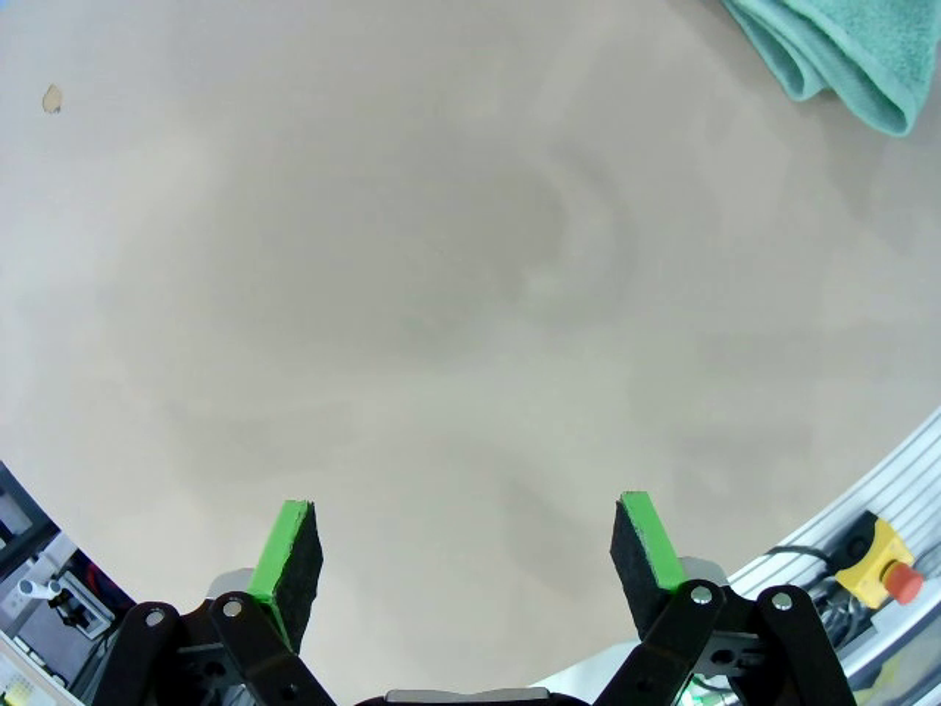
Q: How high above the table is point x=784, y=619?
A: 17.8 centimeters
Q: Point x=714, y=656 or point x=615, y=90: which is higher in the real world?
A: Point x=714, y=656
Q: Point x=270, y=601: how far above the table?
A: 16.6 centimeters
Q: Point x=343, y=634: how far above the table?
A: 0.0 centimeters
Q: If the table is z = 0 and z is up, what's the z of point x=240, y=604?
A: 17.2 centimeters
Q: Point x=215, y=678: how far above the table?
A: 18.0 centimeters
